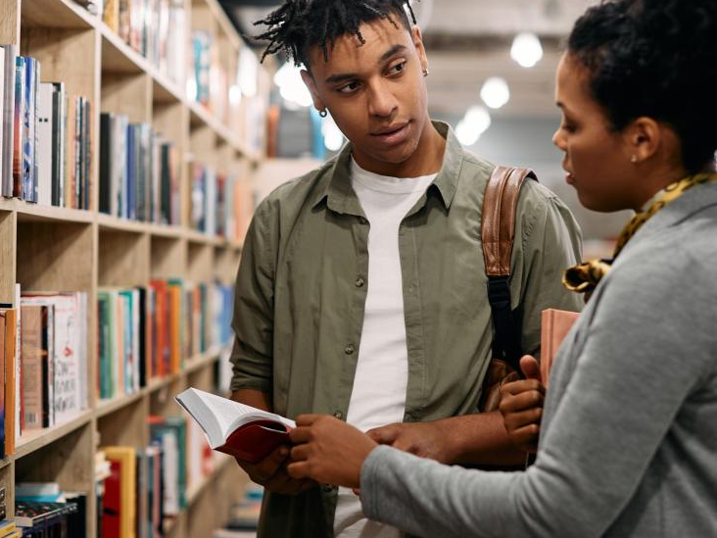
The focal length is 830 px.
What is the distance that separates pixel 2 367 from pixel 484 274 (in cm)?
88

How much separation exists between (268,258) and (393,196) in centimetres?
26

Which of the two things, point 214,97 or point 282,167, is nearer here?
point 214,97

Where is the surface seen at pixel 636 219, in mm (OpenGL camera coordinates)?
(336, 61, -1002)

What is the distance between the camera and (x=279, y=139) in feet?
15.9

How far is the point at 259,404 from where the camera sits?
5.19ft

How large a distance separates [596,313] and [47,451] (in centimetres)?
156

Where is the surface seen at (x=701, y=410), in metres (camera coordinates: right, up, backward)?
(0.37, -0.15, -0.88)

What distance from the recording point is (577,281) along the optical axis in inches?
43.3

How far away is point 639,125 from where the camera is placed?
3.16 feet

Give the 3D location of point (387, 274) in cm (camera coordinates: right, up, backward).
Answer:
(5, -1, -148)

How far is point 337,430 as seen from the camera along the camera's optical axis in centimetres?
113

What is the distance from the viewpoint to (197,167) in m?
3.32

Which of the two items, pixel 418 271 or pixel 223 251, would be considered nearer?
pixel 418 271

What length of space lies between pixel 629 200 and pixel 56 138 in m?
1.28

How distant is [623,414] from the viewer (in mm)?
852

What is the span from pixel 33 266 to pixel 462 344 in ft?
3.80

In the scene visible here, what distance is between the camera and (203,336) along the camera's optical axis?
3.55 m

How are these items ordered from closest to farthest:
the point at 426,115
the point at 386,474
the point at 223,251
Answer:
the point at 386,474, the point at 426,115, the point at 223,251

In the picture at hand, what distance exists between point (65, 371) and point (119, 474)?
1.96 ft

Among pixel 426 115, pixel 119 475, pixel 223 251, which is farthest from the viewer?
pixel 223 251

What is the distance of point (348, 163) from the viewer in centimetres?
160

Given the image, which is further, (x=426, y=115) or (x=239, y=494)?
(x=239, y=494)
